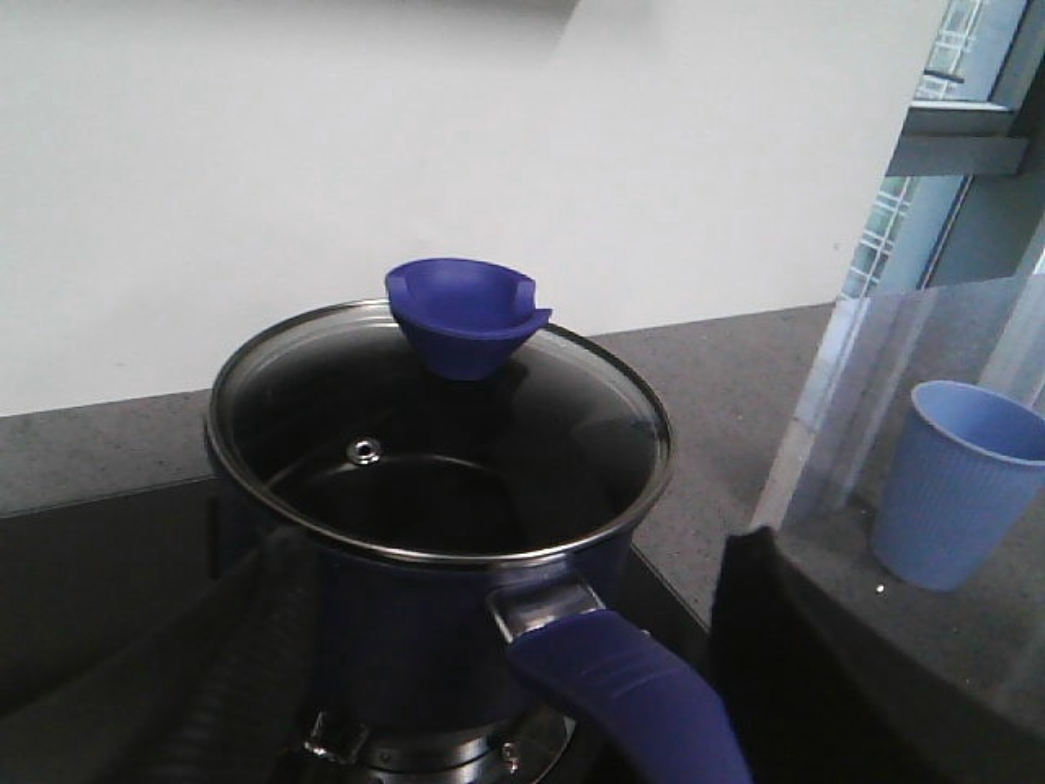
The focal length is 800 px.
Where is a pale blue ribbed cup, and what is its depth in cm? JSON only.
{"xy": [967, 474], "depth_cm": 42.7}
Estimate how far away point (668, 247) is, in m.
0.687
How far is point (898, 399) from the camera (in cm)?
67.9
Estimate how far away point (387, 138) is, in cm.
51.0
